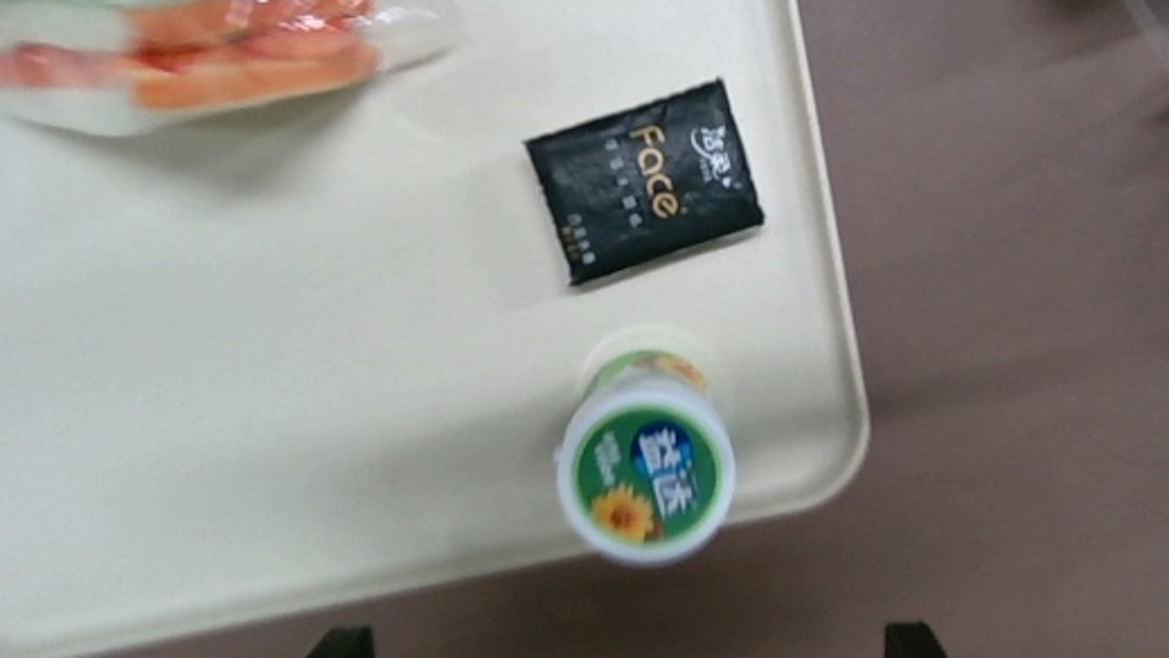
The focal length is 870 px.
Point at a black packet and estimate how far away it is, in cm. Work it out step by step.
Location: (649, 181)
Opposite edges: (553, 213), (741, 150)
Apparent size = √((741 − 553)² + (213 − 150)²) = 198 px
Real size ≈ 6.9 cm
Distance = focal length × real size / apparent size = 870 × 6.9 / 198 = 30.3 cm
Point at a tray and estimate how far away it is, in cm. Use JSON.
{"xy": [280, 350], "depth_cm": 33.3}
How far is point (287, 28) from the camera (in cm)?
27.1
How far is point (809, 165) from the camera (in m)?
0.329
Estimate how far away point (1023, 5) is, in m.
0.326
